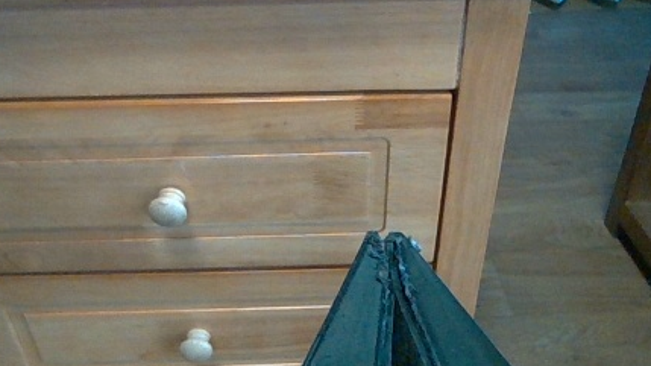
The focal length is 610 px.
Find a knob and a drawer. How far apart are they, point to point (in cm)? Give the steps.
Knob: at (170, 210), depth ≈ 39.8 cm
Drawer: at (11, 187), depth ≈ 40.9 cm
Gap across the image ≈ 11.3 cm
Depth gap = 40.9 − 39.8 = 1.1 cm
Total distance = √(gap across the image² + depth gap²) = √(11.3² + 1.1²) = 11.4 cm
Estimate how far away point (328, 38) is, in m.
0.360
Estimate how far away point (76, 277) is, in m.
0.455
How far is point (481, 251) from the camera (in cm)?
45.5
